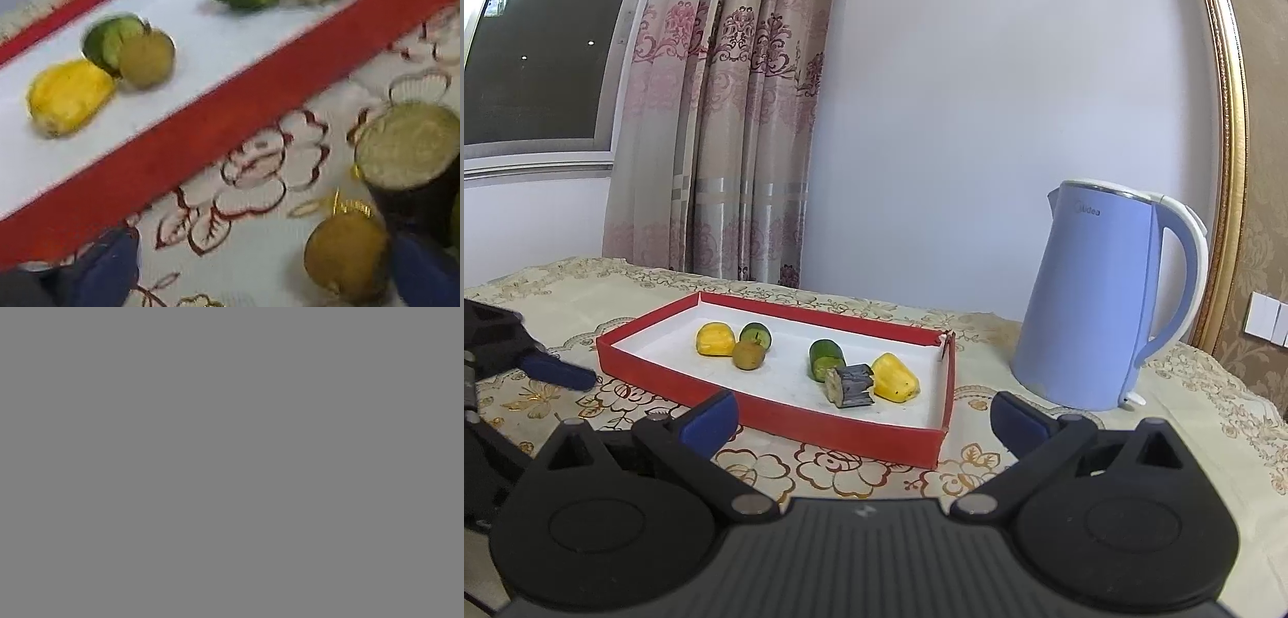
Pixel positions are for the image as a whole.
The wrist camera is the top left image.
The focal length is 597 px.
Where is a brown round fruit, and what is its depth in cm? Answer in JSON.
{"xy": [346, 257], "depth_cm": 16.2}
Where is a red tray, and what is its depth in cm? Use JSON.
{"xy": [239, 114], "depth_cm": 23.7}
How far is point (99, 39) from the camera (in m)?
0.312
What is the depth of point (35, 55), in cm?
36.8
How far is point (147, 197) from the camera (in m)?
0.234
